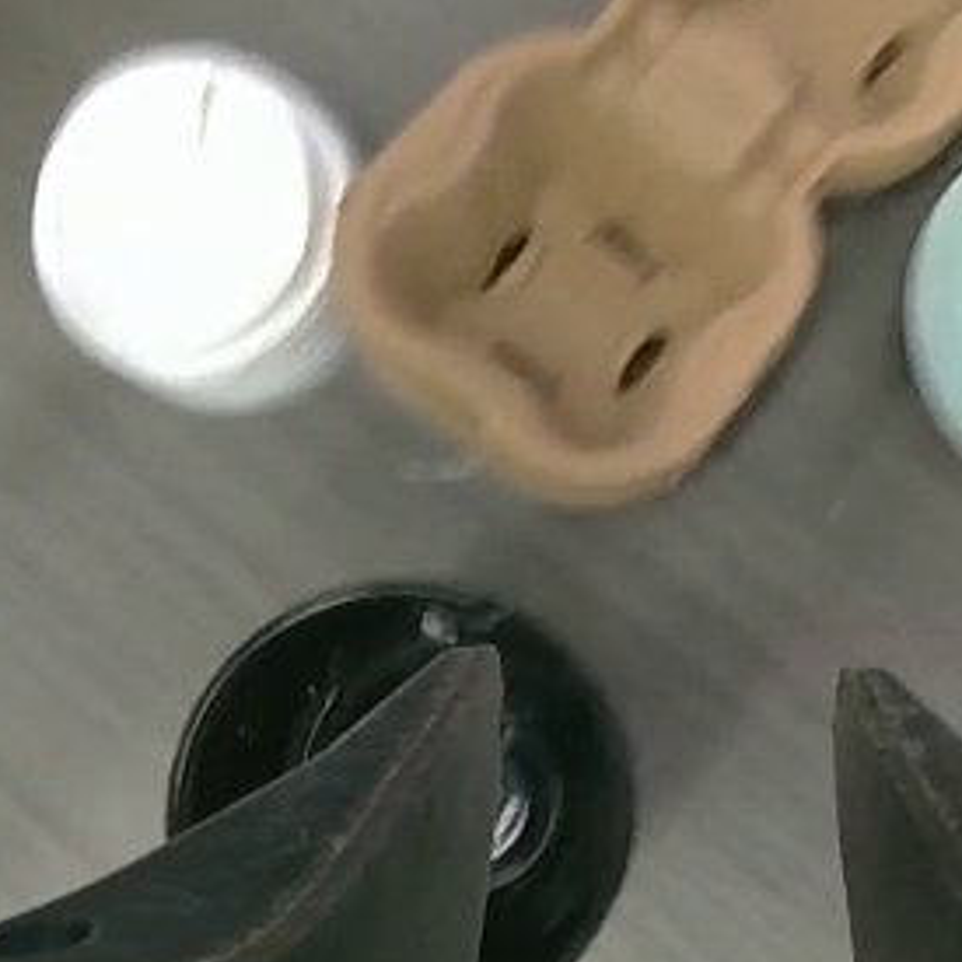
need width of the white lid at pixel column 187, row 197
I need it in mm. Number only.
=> 83
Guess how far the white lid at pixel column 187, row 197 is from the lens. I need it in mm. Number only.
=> 363
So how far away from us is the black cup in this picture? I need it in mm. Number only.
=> 285
